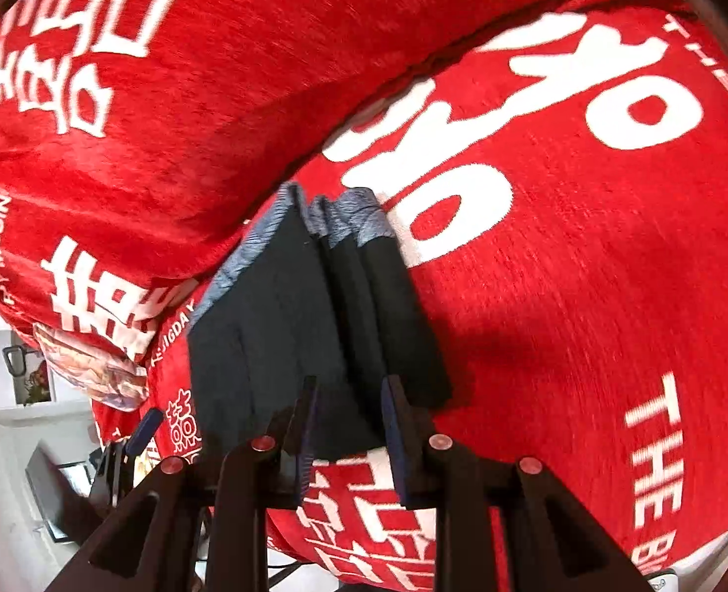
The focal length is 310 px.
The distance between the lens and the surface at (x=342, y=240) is 208 millimeters.
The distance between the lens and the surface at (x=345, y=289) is 200 millimeters.
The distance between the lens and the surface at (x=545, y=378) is 159 millimeters.
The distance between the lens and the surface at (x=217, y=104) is 199 millimeters.
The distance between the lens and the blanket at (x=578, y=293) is 150 millimeters.
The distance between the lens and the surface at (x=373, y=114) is 270 millimeters.
